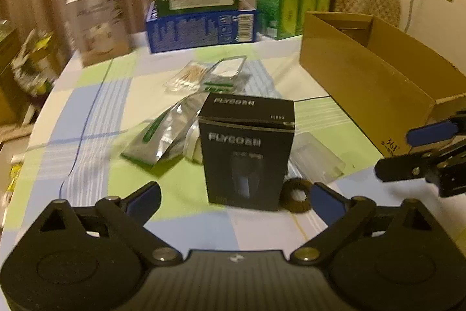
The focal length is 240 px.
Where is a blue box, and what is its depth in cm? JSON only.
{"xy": [213, 27], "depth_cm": 56.8}
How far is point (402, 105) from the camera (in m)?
0.272
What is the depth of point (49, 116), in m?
0.385
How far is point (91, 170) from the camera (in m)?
0.300
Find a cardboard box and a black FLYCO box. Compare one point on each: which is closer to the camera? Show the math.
Cardboard box: at (389, 82), depth ~ 28.7 cm
Black FLYCO box: at (245, 133), depth ~ 19.6 cm
Comparison: 19.6 < 28.7
Answer: black FLYCO box
